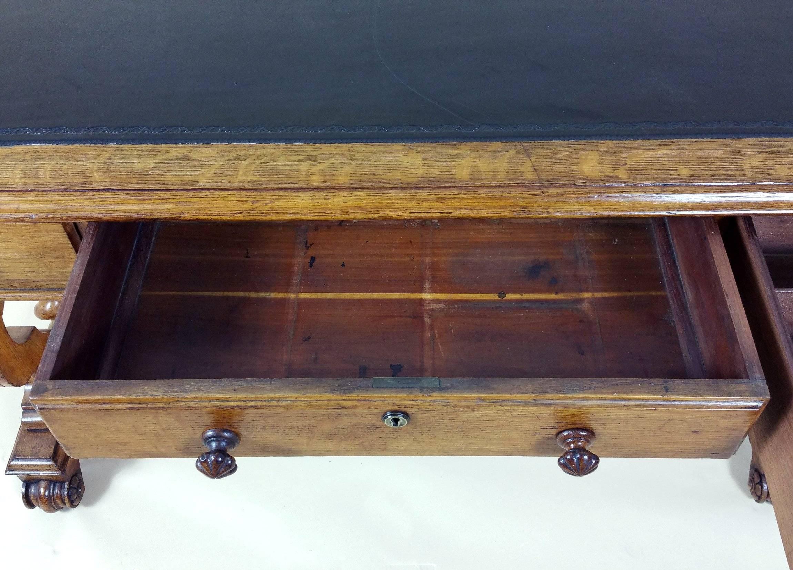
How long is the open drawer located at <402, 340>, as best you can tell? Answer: roughly 66.0 cm
